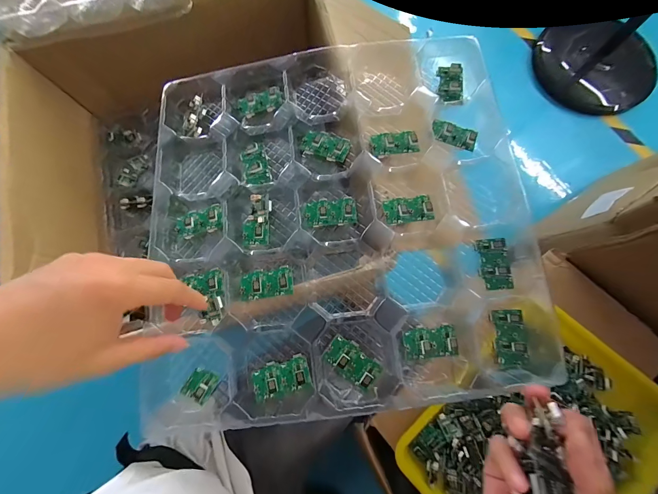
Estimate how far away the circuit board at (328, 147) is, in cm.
33.8
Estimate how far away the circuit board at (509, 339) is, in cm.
29.7
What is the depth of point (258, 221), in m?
0.32
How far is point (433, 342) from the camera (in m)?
0.28
